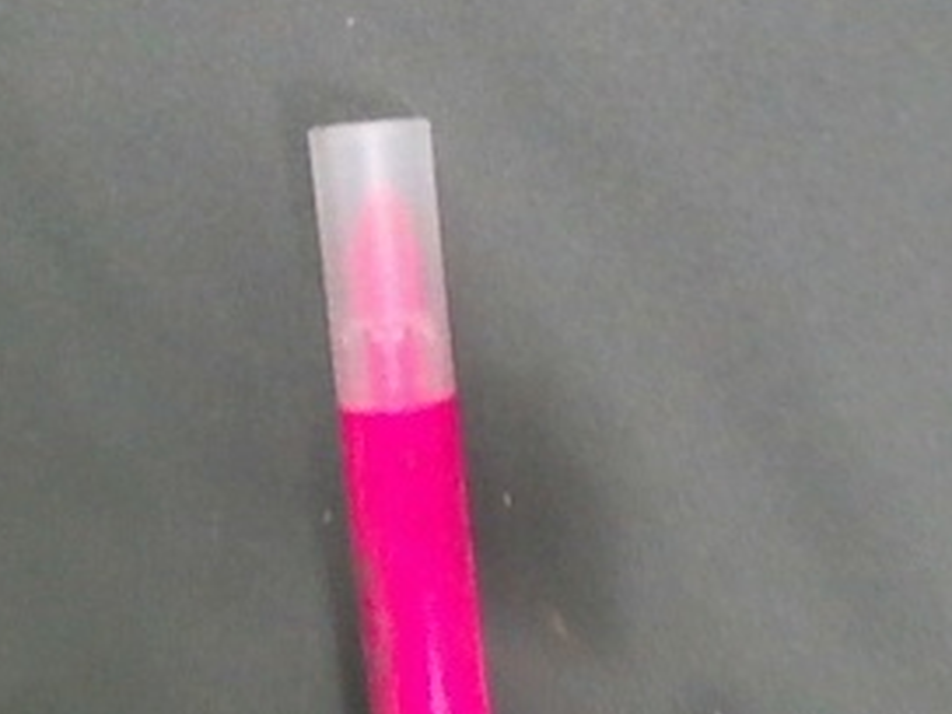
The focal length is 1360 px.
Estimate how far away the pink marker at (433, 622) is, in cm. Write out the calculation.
Real span ≈ 1.5 cm
Edges: (364, 630), (478, 618)
Span in the image = √((478 - 364)² + (630 - 618)²) = 115 px
Depth = focal length × real span / span in the image = 1360 × 1.5 / 115 = 17.7 cm
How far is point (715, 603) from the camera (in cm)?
18.3
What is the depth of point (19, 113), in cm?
17.7
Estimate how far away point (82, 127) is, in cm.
17.7
